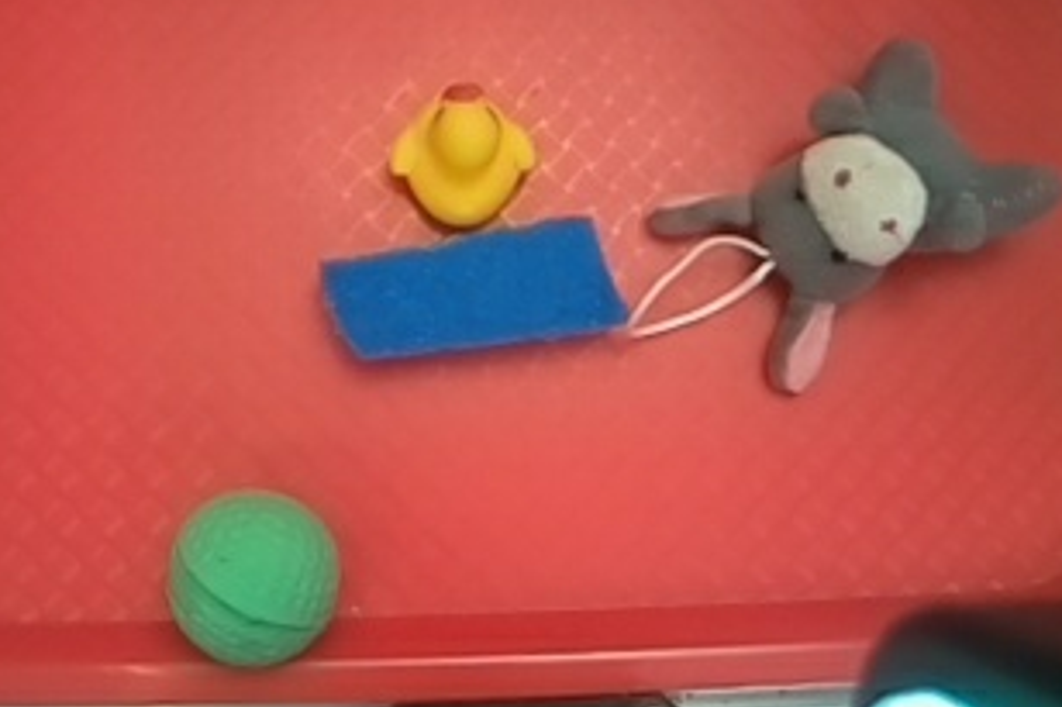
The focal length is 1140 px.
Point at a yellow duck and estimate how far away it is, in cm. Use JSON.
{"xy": [460, 160], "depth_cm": 28.6}
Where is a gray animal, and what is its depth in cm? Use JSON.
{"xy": [860, 208], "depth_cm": 26.7}
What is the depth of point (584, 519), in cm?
29.5
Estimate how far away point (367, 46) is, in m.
0.310
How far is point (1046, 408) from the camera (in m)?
0.301
